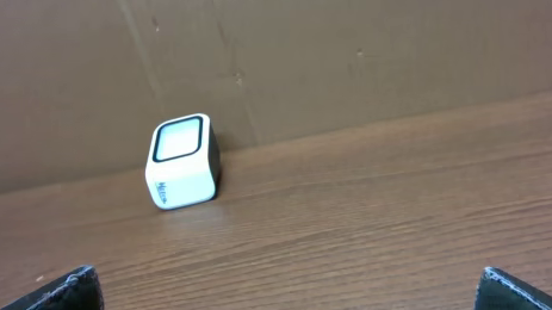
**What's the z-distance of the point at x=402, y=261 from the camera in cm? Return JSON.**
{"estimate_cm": 34.4}

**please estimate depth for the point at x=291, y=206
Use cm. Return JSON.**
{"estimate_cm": 47.0}

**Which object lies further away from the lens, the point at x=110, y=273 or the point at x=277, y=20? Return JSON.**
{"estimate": "point at x=277, y=20"}

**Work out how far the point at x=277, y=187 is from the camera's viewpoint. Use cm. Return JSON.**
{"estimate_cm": 51.7}

